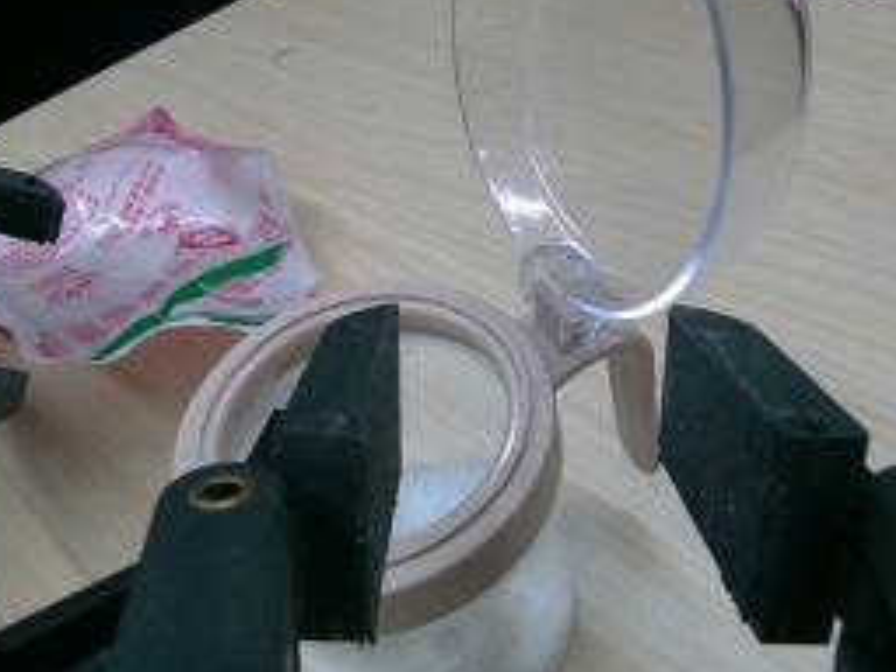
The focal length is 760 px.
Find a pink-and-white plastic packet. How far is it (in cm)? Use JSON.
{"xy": [176, 250], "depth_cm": 28.5}
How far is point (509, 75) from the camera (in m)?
0.159
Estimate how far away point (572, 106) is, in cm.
15.6
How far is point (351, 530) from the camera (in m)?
0.072
